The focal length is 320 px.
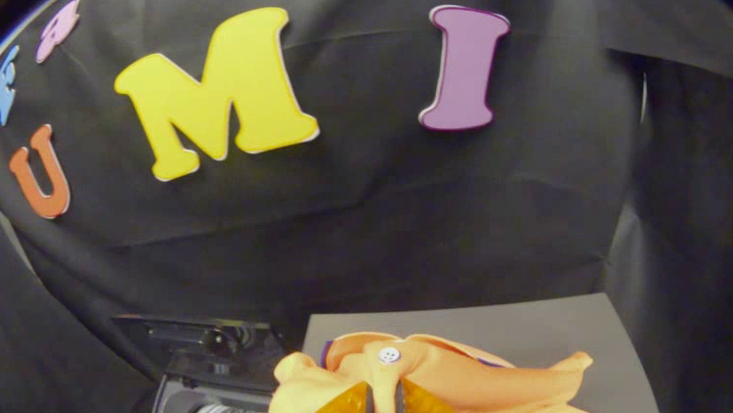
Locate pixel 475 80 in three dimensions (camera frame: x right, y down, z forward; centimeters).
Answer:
(17.3, -24.9, 46.6)

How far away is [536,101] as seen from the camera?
469mm

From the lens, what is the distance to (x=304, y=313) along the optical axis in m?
0.813

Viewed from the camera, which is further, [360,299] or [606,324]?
[360,299]

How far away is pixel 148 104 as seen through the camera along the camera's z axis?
46.8 centimetres

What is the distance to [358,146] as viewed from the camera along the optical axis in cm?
54.5

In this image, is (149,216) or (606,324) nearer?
(606,324)

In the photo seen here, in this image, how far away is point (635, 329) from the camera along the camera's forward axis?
47.0cm

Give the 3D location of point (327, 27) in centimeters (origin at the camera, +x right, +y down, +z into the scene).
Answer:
(-6.7, -33.8, 42.7)

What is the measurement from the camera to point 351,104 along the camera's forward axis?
501 millimetres

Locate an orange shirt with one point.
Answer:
[478, 391]

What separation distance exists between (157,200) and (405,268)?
59.9cm

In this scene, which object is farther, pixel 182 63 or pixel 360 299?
pixel 360 299

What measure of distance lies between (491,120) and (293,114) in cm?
33.5

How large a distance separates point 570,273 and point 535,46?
1.943ft

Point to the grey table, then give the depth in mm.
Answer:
(615, 391), 170 mm

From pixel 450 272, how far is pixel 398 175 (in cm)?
29.0

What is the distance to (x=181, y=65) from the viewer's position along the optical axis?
434 millimetres

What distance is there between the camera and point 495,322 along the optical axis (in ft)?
0.950
